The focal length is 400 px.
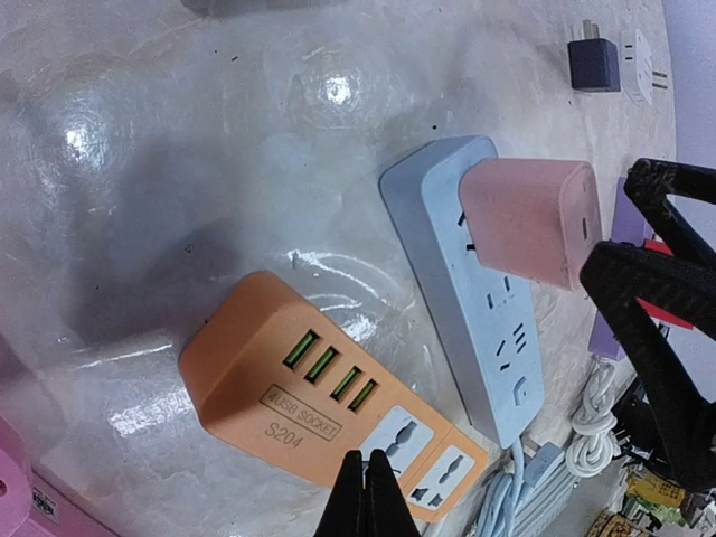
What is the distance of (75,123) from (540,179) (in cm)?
14.0

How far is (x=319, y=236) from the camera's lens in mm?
141

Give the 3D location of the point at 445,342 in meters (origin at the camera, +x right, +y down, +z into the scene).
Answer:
(0.041, 0.035, 0.184)

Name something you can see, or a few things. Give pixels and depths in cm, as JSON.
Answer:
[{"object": "plug", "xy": [526, 218], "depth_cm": 11.6}, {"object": "grey strip", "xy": [470, 303], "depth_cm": 15.4}, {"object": "orange strip", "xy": [326, 392], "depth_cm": 11.8}]

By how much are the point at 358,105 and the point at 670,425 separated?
0.146 meters

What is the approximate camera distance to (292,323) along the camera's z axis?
10.7 cm

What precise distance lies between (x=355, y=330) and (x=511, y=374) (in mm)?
87

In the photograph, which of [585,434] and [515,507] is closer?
[515,507]

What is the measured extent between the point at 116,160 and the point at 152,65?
0.101ft

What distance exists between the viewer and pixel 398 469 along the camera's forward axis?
0.485ft

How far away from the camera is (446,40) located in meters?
0.153

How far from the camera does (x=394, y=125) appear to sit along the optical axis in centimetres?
14.8

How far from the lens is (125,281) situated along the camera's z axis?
0.107 meters

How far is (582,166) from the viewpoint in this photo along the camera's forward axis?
108mm

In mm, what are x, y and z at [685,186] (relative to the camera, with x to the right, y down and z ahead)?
(97, -25, 88)

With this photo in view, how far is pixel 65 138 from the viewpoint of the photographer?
88 mm

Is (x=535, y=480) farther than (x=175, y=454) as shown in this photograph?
Yes

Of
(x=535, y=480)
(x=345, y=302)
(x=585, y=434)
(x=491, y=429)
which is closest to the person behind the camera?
(x=345, y=302)
